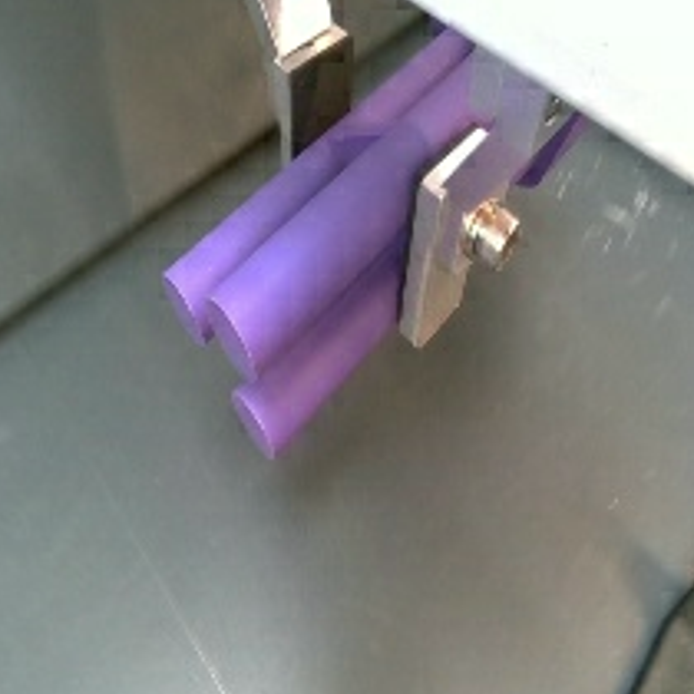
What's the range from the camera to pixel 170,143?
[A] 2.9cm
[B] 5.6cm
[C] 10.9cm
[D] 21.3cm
[D]
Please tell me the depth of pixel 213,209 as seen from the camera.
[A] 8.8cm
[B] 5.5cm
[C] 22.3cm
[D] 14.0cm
[C]
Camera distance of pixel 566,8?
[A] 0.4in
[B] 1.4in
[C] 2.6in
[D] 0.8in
[C]
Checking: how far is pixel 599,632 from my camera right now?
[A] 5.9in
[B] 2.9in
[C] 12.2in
[A]
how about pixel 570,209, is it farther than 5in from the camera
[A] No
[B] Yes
[B]
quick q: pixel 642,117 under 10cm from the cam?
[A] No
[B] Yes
[B]
